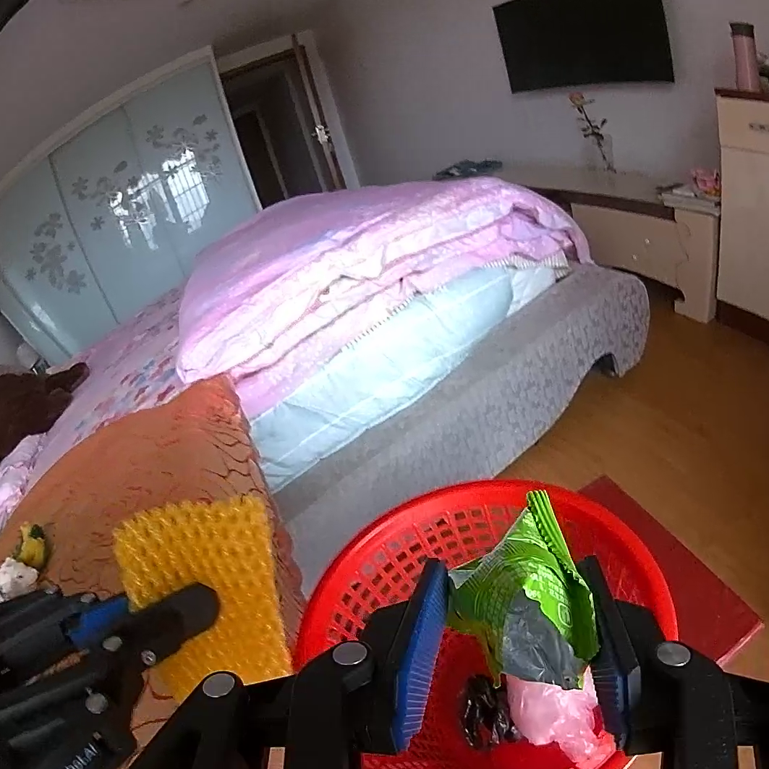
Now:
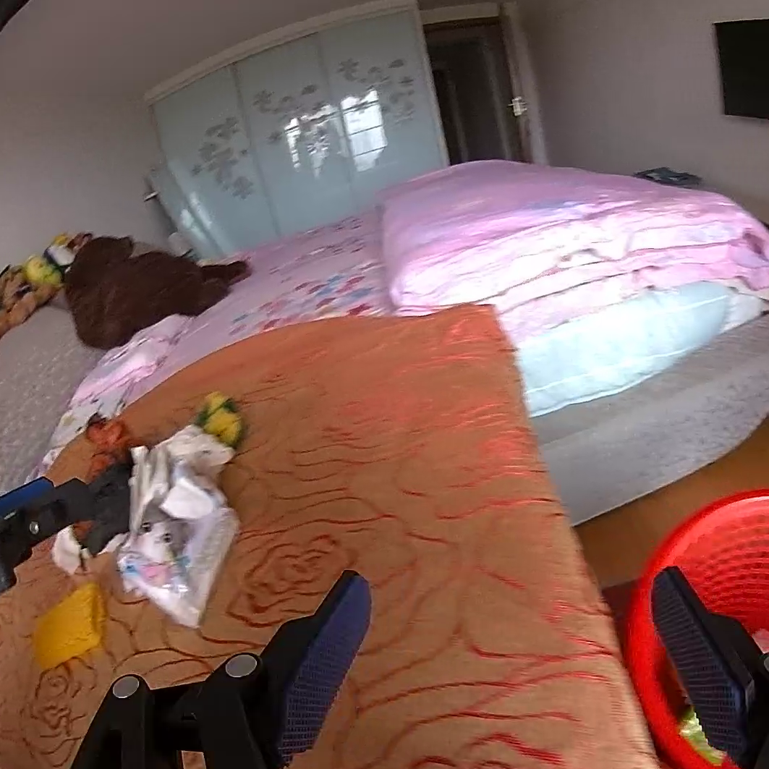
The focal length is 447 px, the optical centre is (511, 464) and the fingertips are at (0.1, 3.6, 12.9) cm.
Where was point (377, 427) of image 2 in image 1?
[119, 525]
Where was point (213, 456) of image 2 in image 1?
[24, 579]
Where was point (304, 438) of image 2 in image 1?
[80, 546]
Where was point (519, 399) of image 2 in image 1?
[234, 465]
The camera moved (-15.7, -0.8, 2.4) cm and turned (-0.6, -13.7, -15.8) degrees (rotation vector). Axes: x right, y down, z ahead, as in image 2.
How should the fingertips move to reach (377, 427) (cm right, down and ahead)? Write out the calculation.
In image 1: (119, 525)
Lens distortion: too large to triangulate
Depth by eye ~ 29.7 cm
Right of the camera ~ -9.1 cm
Down from the camera ~ -2.5 cm
From the fingertips = (right, down, depth) - fingertips = (-9.1, -2.5, 29.7) - (0.1, 3.6, 12.9) = (-9.2, -6.1, 16.8) cm
Between the fingers? no
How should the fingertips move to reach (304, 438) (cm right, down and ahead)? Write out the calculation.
In image 1: (80, 546)
Lens distortion: too large to triangulate
Depth by eye ~ 30.1 cm
Right of the camera ~ -15.1 cm
Down from the camera ~ -1.9 cm
From the fingertips = (right, down, depth) - fingertips = (-15.1, -1.9, 30.1) - (0.1, 3.6, 12.9) = (-15.2, -5.5, 17.2) cm
Between the fingers? no
